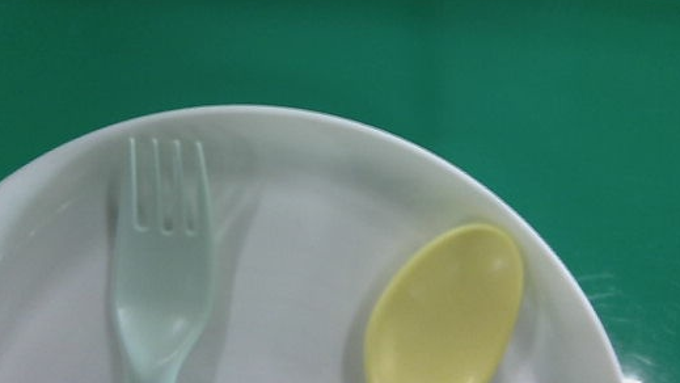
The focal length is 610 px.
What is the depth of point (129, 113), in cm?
15.9
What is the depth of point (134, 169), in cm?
14.9
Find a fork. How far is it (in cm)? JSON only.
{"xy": [161, 286], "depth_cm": 15.3}
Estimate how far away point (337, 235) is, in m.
0.154
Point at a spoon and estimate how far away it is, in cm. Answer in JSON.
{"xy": [440, 333], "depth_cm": 14.8}
